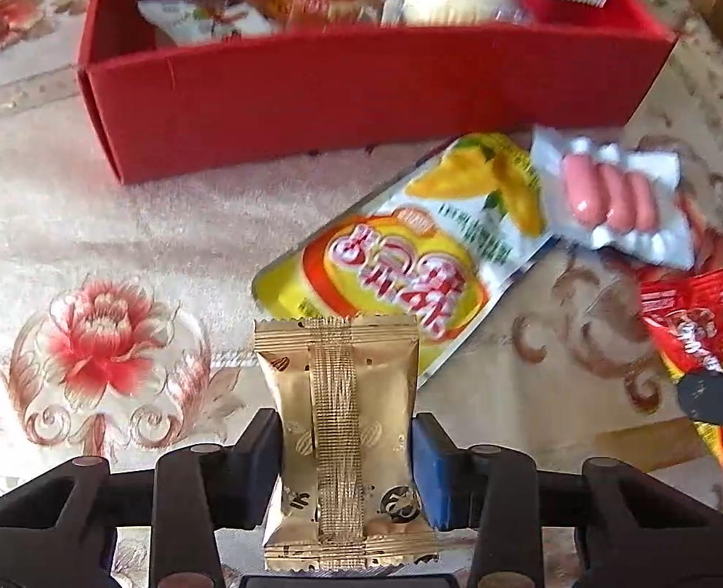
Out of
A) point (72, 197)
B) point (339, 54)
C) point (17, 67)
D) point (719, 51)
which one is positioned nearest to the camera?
point (339, 54)

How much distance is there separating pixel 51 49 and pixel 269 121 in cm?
18.3

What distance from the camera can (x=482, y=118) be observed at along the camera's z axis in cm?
25.4

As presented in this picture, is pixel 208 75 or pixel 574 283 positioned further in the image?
pixel 574 283

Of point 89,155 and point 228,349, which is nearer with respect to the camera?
point 228,349

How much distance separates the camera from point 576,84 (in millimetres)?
244

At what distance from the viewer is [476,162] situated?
24.3cm

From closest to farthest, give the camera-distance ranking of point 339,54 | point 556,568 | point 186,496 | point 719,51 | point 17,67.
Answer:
point 186,496, point 556,568, point 339,54, point 17,67, point 719,51

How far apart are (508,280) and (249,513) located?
0.155 metres

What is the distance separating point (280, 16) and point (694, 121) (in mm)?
269

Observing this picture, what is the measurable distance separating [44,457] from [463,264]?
7.06 inches

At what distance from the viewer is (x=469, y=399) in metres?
0.199

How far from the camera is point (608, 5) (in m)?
0.263

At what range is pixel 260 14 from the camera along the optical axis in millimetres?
259

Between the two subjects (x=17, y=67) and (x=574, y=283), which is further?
(x=17, y=67)

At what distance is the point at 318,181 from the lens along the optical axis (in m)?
0.239

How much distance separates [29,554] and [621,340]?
227 mm

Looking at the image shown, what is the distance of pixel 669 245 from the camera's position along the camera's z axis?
0.240 metres

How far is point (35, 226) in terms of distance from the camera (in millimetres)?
213

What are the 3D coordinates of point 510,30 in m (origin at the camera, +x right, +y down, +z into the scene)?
(0.063, -0.111, 0.204)

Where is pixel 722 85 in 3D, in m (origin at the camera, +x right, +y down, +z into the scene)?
(0.274, -0.159, 0.323)

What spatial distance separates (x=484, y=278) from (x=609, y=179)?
0.090 meters

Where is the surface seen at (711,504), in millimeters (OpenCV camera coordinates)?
(152, 90, 187)
